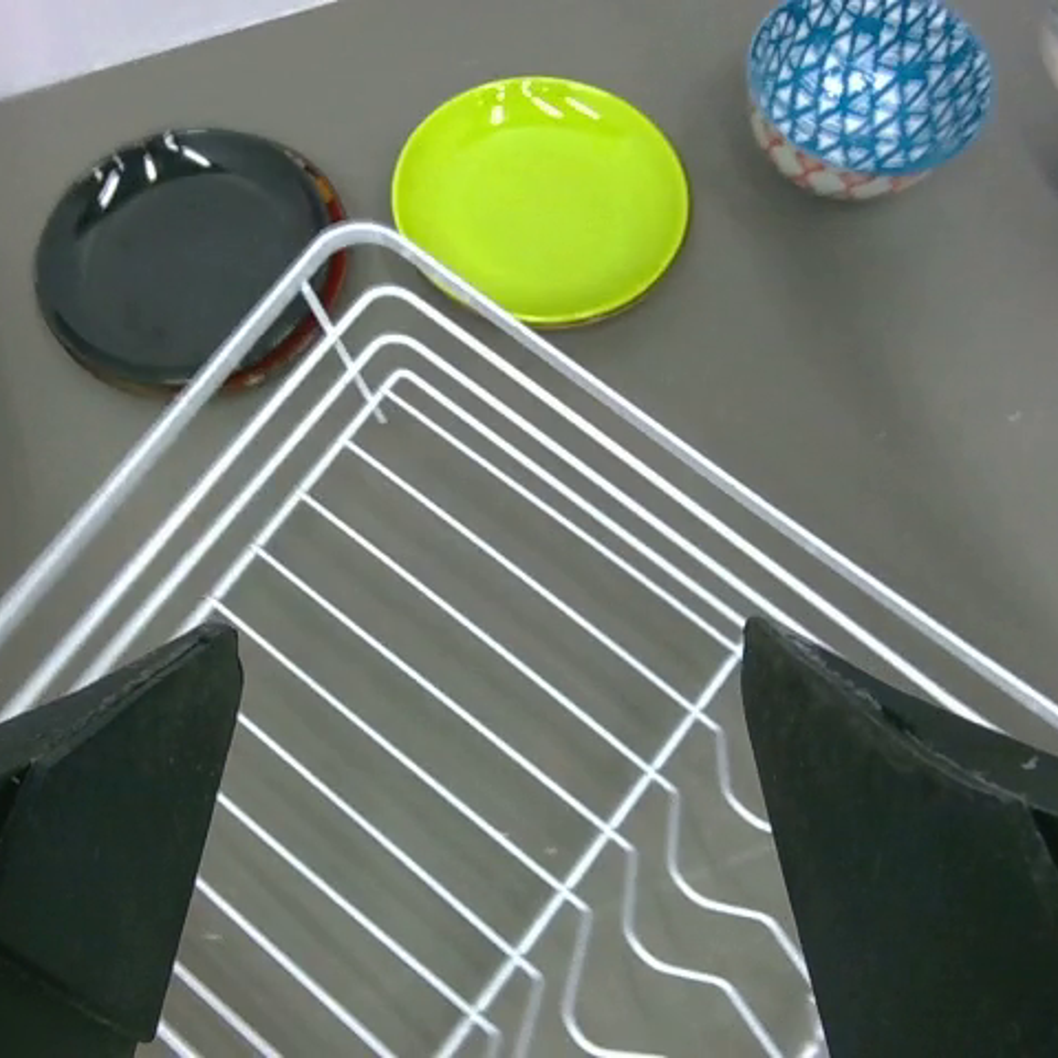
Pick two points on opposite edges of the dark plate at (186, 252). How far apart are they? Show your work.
Physical span ≈ 15.0 cm
Opposite edges: (71, 349), (261, 137)
Apparent span = √((261 - 71)² + (349 - 137)²) = 285 px
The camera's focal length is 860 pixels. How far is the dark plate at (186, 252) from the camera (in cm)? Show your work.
Distance from the camera = focal length · physical span / apparent span = 860 · 15.0 / 285 = 45.3 cm
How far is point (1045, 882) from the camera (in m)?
0.066
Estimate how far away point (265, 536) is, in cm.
41.2
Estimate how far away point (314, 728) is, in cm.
38.6
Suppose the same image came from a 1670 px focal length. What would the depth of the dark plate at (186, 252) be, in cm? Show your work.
Distance from the camera = focal length · physical span / apparent span = 1670 · 15.0 / 285 = 87.9 cm
